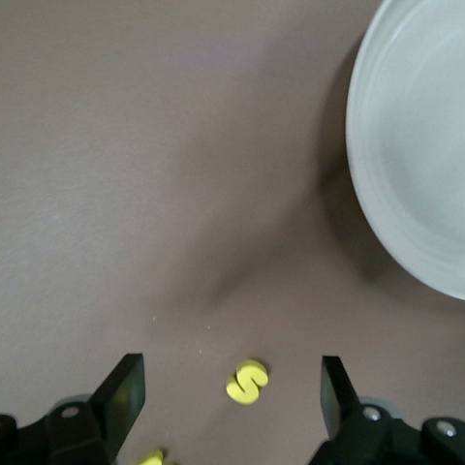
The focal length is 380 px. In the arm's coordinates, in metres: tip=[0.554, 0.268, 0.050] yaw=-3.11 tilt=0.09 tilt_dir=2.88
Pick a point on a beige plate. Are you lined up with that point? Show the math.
Beige plate: at (413, 233)
Going straight down, the gripper lands at: (231, 319)
Offset right in the image ≈ 0.106 m
Offset up in the image ≈ 0.051 m
Image right, in the arm's axes = (cos(yaw), sin(yaw)) = (cos(-3.11), sin(-3.11)) = (-1.000, -0.032)
Image up, in the arm's axes = (-sin(yaw), cos(yaw)) = (0.032, -1.000)
Move = offset right × image right + offset up × image up = 0.106 × (-1.000, -0.032) + 0.051 × (0.032, -1.000) = (-0.104, -0.054) m
Goal = tip + move = (0.554, 0.268) + (-0.104, -0.054) = (0.450, 0.214) m
Distance to move = √((-0.104)² + (-0.054)²) = 0.117 m
Lined up (within 0.02 m)? 0.117 ≥ 0.02, so no
